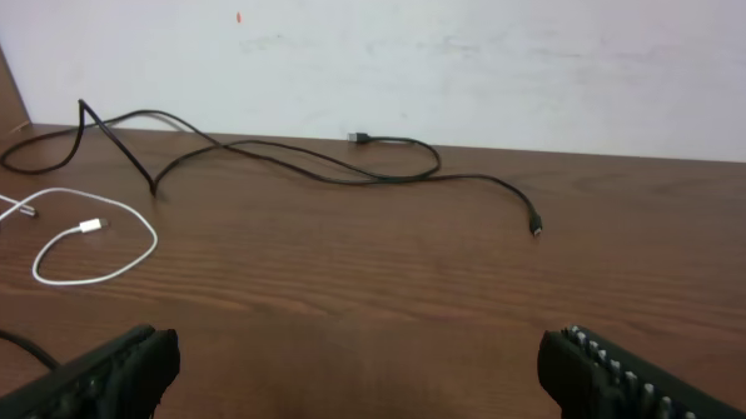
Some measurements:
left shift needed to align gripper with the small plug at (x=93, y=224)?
yes
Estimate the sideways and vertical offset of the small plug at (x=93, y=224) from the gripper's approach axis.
left by 27.0 centimetres, down by 12.3 centimetres
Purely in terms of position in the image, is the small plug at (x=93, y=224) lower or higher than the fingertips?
higher
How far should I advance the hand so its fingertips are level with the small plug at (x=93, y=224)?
around 28.3 centimetres
